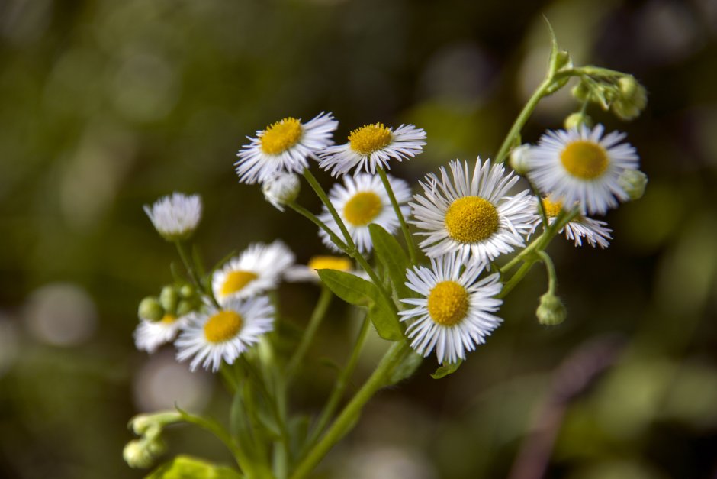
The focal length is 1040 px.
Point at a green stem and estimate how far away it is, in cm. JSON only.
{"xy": [340, 384], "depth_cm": 16.5}
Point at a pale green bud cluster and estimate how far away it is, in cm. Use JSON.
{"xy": [169, 303], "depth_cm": 15.9}
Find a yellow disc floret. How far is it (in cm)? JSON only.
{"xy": [471, 219], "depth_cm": 14.5}
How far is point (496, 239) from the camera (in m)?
0.144
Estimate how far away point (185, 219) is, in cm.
16.6
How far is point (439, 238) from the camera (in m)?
0.146
